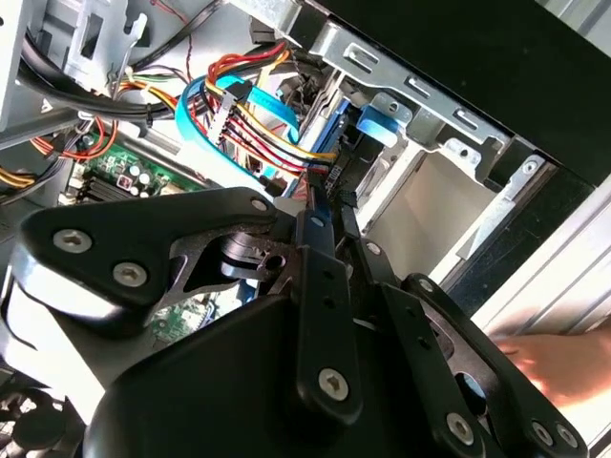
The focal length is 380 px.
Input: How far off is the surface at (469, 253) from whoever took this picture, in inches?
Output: 6.5
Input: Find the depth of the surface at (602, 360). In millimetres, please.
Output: 366
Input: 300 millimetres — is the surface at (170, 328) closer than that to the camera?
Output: No.
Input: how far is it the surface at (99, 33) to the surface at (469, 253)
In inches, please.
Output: 9.7
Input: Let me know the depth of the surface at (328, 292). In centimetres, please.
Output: 8.6
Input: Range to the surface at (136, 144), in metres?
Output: 0.315
